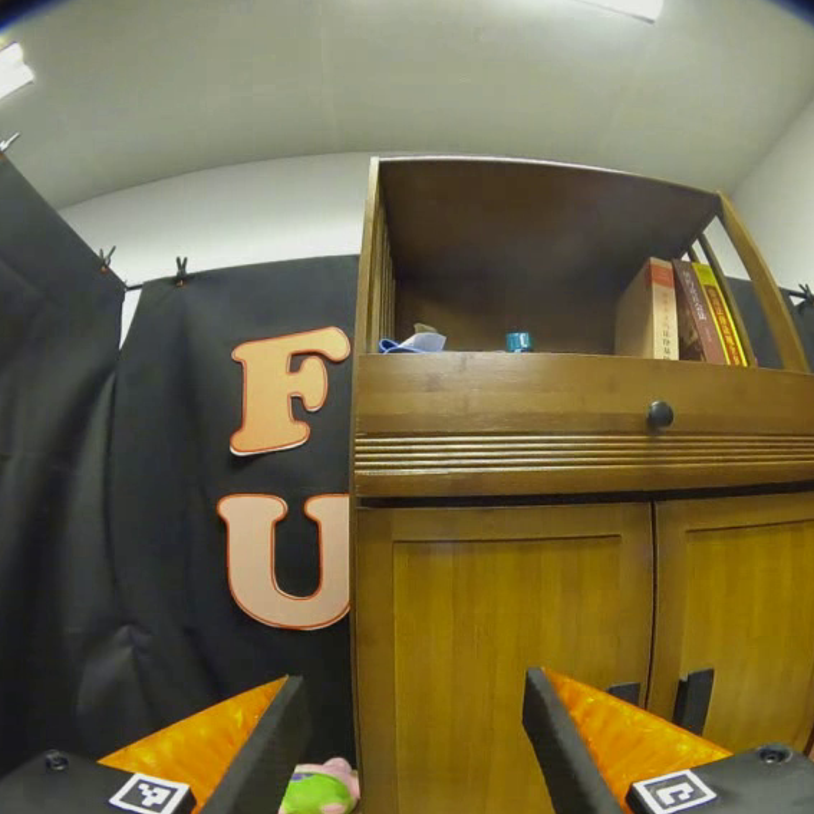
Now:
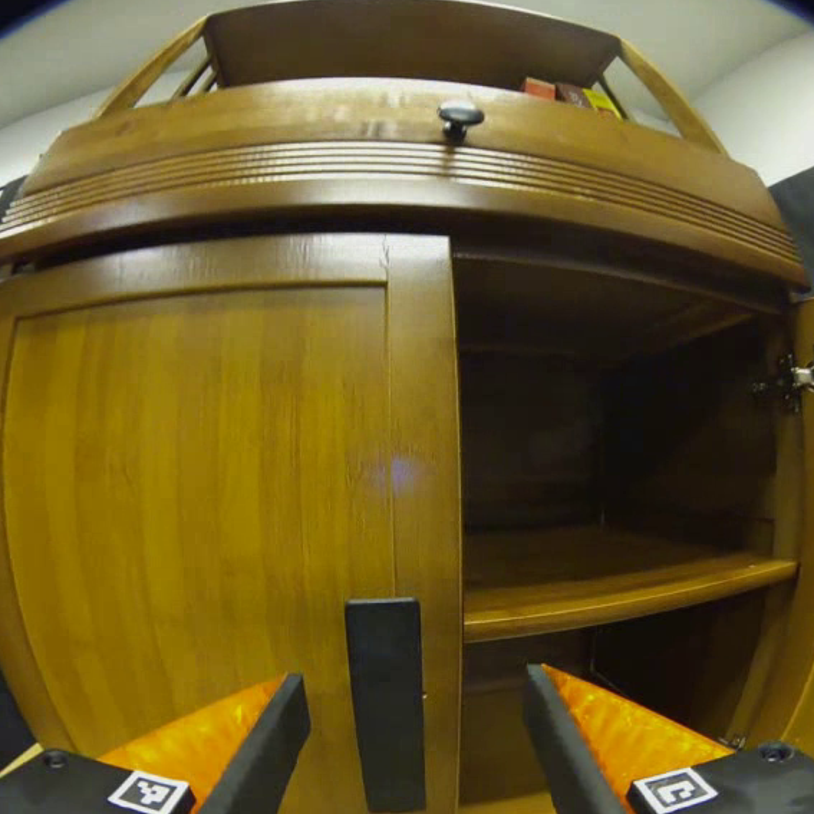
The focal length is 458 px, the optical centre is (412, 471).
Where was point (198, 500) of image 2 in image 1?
[532, 651]
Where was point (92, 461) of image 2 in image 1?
[469, 634]
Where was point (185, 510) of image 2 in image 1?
[525, 656]
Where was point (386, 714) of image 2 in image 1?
hidden
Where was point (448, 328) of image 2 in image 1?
[653, 557]
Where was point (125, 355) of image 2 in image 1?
[490, 576]
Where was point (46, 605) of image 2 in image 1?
[420, 712]
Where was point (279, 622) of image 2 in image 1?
hidden
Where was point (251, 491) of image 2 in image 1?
[560, 645]
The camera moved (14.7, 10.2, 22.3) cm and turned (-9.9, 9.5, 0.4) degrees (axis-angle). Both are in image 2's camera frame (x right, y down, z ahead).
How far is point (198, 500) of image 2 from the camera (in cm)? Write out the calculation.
Match in image 1: (532, 651)
Lens distortion: too large to triangulate
Estimated depth ~ 20.3 cm
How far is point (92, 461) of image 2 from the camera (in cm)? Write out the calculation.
Match in image 1: (469, 634)
Lens distortion: too large to triangulate
Estimated depth ~ 19.2 cm
